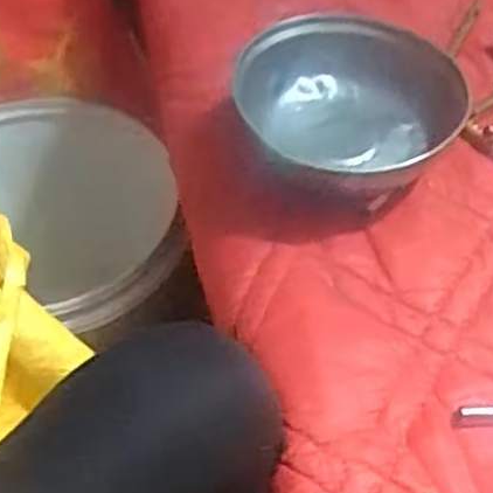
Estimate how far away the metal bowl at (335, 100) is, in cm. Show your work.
Endpoints: (231, 100), (470, 100)
Physical size ~ 15.2 cm
Size in the image = 470 - 231 = 239 px
Focal length ~ 780 px
Distance = focal length * physical size / size in the image = 780 * 15.2 / 239 = 49.6 cm
